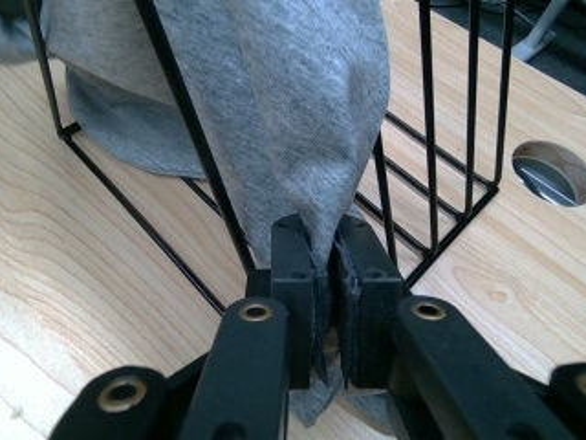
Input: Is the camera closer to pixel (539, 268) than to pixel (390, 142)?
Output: Yes
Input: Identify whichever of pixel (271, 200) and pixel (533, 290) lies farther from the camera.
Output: My answer is pixel (533, 290).
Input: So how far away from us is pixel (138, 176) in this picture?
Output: The camera is 211 millimeters from pixel (138, 176).
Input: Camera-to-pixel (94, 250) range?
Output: Somewhere near 186 millimeters.
